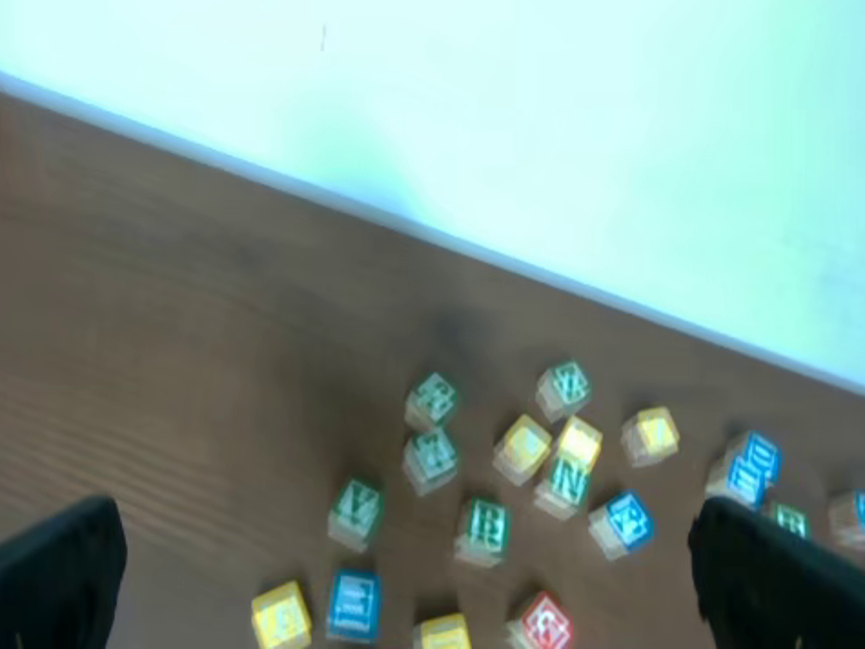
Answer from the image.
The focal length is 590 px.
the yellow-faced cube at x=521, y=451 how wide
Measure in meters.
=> 0.049m
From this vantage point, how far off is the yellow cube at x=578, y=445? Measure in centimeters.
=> 47.1cm
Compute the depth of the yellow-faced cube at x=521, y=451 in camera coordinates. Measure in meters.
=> 0.459m
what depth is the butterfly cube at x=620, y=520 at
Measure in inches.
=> 17.5in
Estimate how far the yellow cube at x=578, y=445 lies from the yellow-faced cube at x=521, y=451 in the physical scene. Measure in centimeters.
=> 4.9cm
